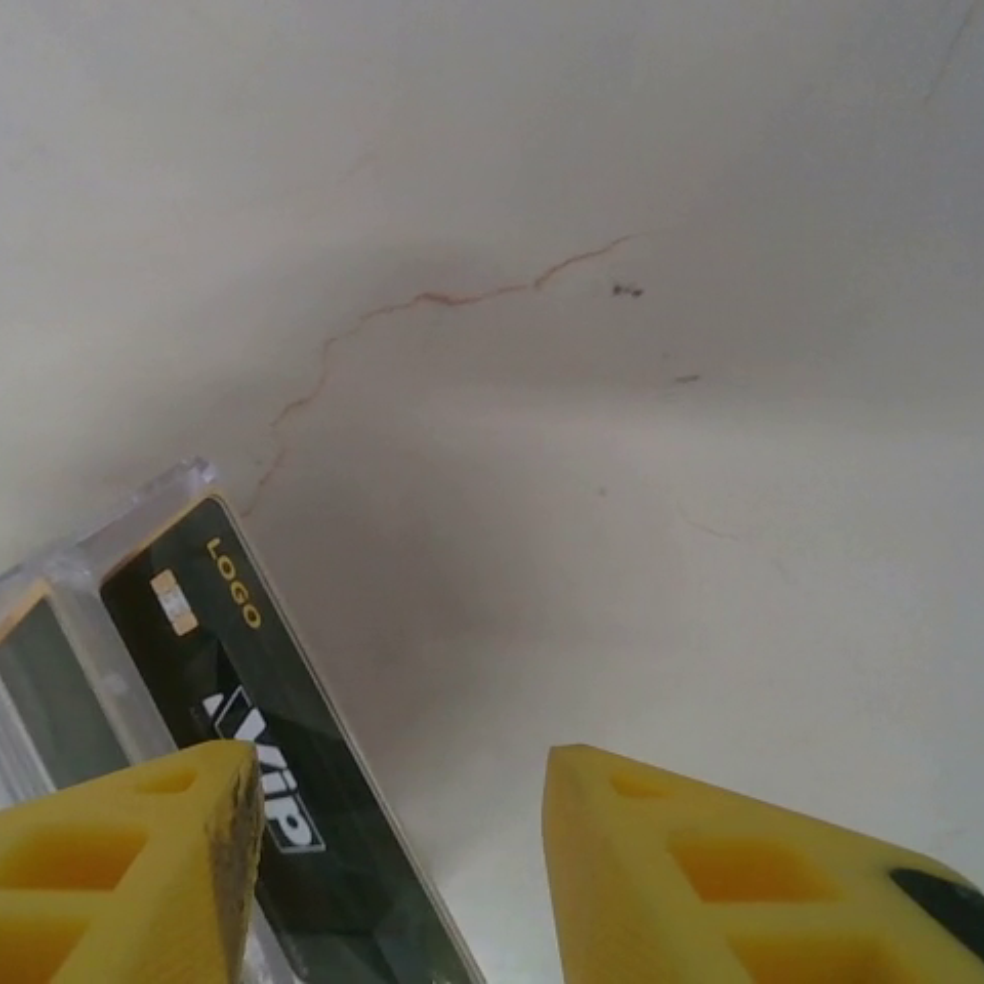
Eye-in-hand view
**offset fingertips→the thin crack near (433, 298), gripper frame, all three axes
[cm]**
right: 0.7; up: 2.9; forward: 11.6

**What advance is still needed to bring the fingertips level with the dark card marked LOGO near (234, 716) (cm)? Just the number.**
3.0

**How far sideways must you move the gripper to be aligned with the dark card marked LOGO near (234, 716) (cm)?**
left: 2.7

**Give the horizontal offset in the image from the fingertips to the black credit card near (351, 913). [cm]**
left: 0.8

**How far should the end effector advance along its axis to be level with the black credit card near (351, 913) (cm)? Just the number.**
1.3

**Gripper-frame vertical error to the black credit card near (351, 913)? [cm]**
down: 4.2

